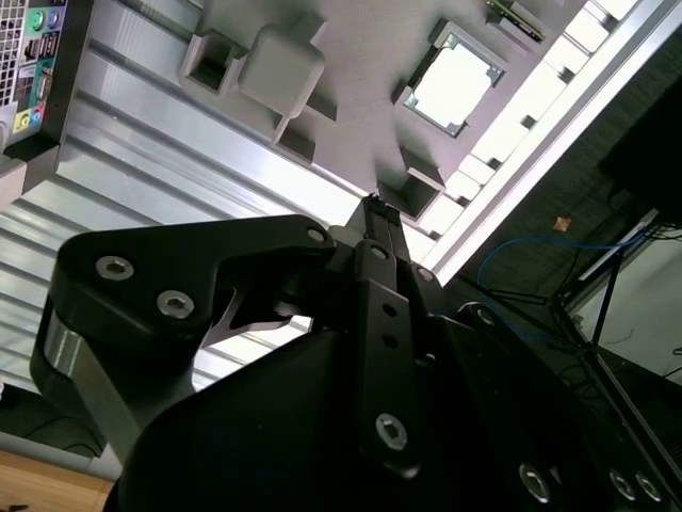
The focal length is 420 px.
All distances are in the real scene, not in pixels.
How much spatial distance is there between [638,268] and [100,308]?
1422 mm

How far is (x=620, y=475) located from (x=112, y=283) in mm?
100

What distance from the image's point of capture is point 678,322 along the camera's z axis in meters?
1.31

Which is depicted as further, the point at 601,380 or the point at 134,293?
the point at 601,380

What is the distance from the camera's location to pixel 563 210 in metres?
1.23

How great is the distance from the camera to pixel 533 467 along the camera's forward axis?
68 millimetres

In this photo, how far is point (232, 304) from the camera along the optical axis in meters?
0.10

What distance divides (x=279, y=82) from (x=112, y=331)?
0.13m

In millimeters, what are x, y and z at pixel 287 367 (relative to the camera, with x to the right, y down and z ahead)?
(-10, 21, 77)

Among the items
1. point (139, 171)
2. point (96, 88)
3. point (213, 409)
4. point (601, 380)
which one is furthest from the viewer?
point (601, 380)

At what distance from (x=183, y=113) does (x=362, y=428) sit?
316 mm

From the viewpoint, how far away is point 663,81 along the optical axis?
1.03m

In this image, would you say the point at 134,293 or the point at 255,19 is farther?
the point at 255,19

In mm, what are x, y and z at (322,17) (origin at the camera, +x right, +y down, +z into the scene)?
(-12, -158, 281)

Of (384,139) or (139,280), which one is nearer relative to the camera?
(139,280)

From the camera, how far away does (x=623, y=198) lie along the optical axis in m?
1.20

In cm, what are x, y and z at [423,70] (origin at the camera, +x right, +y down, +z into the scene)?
(5.8, -12.6, 28.9)

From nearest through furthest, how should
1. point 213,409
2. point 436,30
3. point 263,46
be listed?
point 213,409, point 263,46, point 436,30

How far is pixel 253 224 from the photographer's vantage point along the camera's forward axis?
10.9 centimetres

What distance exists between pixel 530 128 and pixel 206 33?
0.805 ft

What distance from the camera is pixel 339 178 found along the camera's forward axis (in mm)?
351

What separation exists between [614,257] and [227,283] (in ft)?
4.06

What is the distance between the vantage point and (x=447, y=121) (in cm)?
30.6
